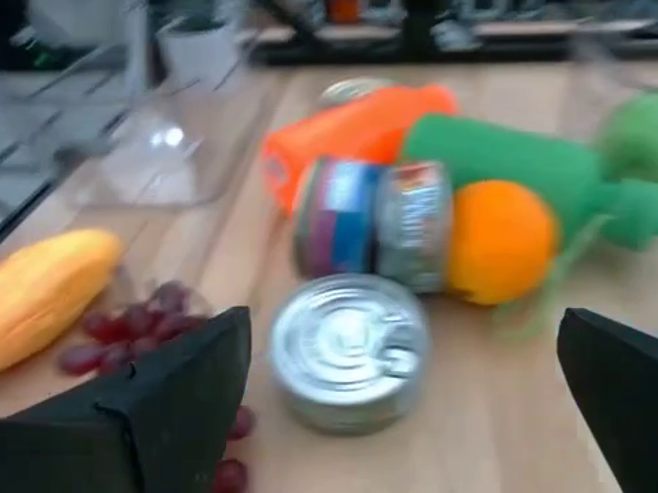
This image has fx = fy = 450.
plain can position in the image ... x=348, y=349
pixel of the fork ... not in this picture
